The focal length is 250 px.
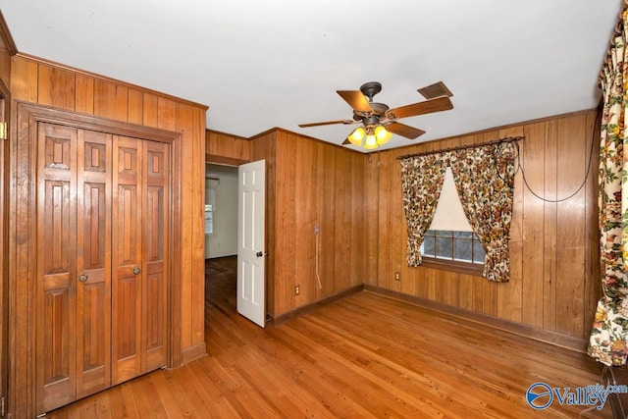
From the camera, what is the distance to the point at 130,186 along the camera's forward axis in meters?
2.15

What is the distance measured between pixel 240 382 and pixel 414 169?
355cm

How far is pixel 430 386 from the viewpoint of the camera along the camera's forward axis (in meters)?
2.15

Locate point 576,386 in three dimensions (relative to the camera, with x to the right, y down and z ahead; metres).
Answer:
(2.26, 1.52, 2.15)

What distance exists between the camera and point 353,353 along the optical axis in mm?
2623

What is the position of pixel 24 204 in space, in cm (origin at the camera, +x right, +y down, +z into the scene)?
(-198, -3, 171)

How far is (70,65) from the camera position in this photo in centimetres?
183

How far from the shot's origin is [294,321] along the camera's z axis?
3348 mm

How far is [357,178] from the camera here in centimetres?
450

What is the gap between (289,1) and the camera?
1.26m

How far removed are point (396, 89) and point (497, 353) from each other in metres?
2.86

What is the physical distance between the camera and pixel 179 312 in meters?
2.37

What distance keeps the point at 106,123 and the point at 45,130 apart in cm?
36

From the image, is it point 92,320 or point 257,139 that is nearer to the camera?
point 92,320

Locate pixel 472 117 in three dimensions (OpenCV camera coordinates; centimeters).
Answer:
(180, -105, 284)

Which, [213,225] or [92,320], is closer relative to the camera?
[92,320]

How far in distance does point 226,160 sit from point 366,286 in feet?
10.5

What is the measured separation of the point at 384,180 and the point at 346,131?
1.44 meters

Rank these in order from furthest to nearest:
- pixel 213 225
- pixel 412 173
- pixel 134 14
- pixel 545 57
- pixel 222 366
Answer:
pixel 213 225
pixel 412 173
pixel 222 366
pixel 545 57
pixel 134 14

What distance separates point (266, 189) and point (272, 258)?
919mm

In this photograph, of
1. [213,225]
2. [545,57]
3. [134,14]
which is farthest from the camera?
[213,225]

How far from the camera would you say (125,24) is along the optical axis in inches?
55.9

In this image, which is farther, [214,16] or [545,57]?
[545,57]
